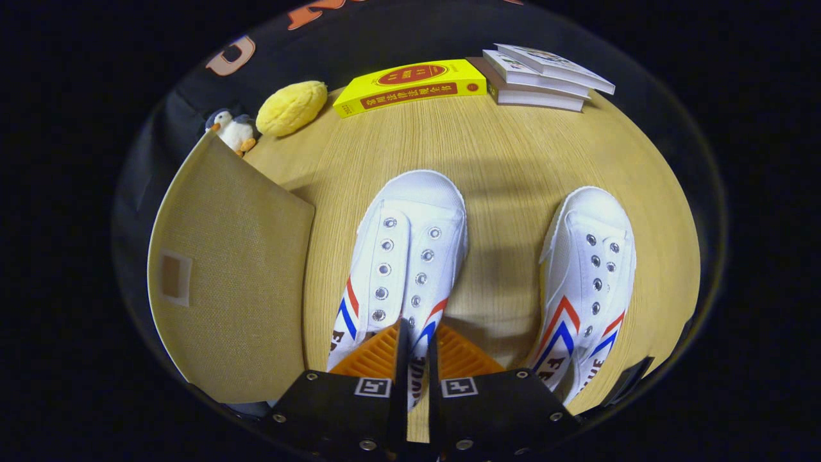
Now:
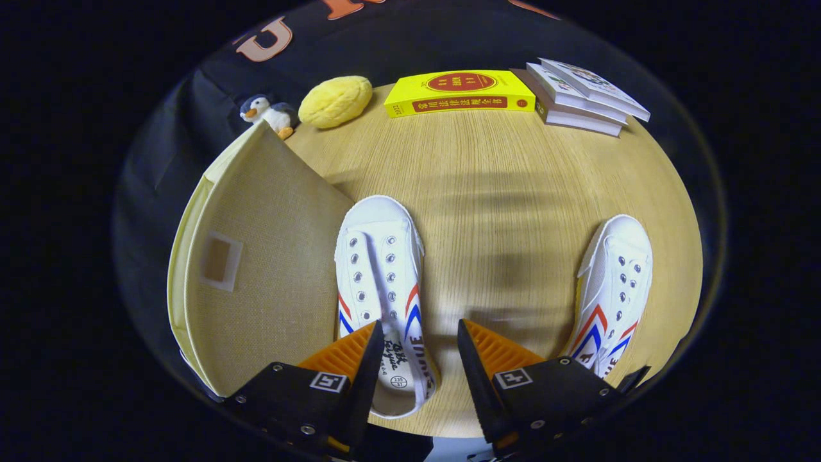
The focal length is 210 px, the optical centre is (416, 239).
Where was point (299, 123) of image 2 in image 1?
[260, 133]
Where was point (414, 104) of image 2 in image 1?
[362, 101]
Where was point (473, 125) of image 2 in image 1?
[421, 114]
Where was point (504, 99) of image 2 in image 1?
[453, 85]
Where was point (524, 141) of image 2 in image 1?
[473, 124]
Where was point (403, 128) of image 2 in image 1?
[352, 126]
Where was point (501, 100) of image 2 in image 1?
[451, 86]
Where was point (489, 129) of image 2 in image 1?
[436, 117]
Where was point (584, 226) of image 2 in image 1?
[543, 206]
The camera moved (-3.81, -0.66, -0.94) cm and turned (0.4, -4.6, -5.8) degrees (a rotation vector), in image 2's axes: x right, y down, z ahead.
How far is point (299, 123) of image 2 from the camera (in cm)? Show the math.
Match in image 1: (260, 133)
Lens distortion: too large to triangulate
Depth ≈ 45.9 cm
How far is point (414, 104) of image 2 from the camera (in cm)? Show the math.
Match in image 1: (362, 101)
Lens distortion: too large to triangulate
Depth ≈ 28.6 cm
